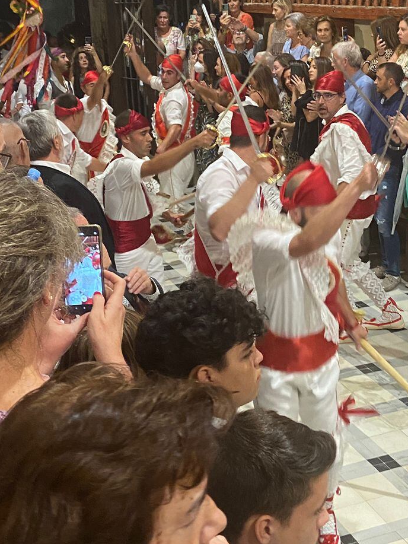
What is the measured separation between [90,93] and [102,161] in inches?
22.9

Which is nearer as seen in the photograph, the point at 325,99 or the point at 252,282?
the point at 252,282

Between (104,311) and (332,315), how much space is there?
1.66 m

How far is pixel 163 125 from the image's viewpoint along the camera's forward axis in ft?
26.8

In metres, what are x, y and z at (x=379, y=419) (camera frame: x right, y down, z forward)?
(1.00, 0.83, 4.76)

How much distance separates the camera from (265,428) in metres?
2.18

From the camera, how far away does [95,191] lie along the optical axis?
18.4ft

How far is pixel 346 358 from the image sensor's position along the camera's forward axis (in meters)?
5.60

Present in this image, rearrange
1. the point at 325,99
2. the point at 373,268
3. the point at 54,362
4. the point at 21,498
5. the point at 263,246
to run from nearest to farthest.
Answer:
the point at 21,498 → the point at 54,362 → the point at 263,246 → the point at 325,99 → the point at 373,268

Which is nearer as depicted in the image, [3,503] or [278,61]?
[3,503]

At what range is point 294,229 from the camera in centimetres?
350

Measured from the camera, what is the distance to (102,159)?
676cm

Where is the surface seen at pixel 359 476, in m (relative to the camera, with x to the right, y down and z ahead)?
(0.78, 1.02, 4.25)

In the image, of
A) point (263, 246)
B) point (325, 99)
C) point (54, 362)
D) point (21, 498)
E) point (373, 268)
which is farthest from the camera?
point (373, 268)

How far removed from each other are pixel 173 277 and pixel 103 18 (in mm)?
7457

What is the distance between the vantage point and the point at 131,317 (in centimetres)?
278

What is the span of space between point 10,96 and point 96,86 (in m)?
1.76

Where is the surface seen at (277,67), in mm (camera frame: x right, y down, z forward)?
(715, -1998, 8069)

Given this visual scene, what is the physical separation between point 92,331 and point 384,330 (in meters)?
4.17

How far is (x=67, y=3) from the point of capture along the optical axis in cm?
1662

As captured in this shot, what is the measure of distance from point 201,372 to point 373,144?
173 inches

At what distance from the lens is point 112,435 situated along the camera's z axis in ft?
4.02

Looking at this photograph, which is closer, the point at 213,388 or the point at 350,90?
the point at 213,388
